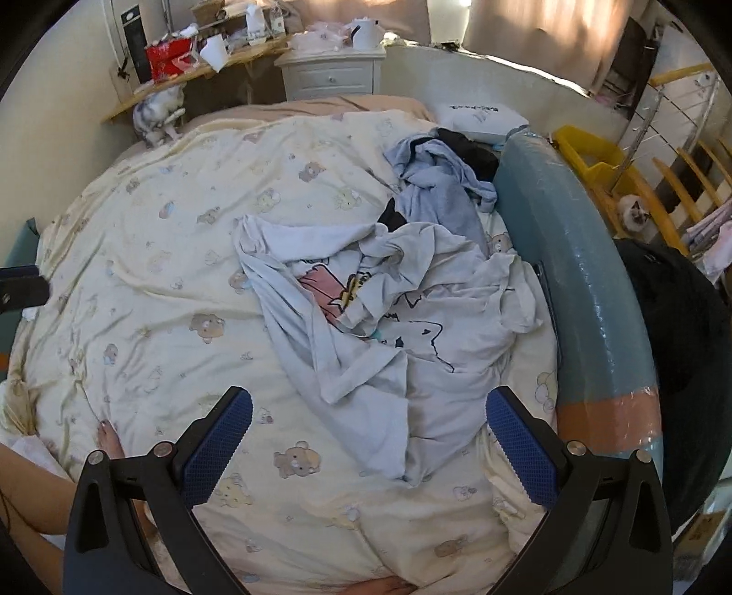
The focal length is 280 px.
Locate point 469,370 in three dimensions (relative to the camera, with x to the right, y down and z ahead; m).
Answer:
(0.134, 0.087, 0.344)

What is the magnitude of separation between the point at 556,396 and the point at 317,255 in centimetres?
42.8

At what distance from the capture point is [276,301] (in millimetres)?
444

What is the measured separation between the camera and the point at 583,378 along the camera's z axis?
240 millimetres

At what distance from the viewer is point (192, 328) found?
0.433 meters

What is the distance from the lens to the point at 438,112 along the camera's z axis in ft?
4.180

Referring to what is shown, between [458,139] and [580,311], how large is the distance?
38.5 cm

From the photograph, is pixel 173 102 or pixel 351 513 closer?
pixel 351 513

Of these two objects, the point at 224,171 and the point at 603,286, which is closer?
the point at 603,286

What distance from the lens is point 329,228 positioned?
19.95 inches

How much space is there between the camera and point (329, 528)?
0.978 feet

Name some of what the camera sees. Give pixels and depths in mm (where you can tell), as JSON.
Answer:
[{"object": "grey-blue garment", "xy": [435, 183], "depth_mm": 427}, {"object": "white nightstand", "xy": [334, 73], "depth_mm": 972}, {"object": "teal padded headboard", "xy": [586, 275], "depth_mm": 243}, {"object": "crumpled pale blue T-shirt", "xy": [389, 321], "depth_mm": 427}, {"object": "cat", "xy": [158, 112]}, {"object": "yellow bear-print cover", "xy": [160, 275], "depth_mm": 482}]

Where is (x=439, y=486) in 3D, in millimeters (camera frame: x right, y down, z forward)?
(98, 246, 313)

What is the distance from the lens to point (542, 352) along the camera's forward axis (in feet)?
1.023

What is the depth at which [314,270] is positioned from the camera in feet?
1.538

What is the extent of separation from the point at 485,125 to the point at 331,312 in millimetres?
1417

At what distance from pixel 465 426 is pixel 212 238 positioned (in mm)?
573

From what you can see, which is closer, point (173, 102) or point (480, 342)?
point (480, 342)
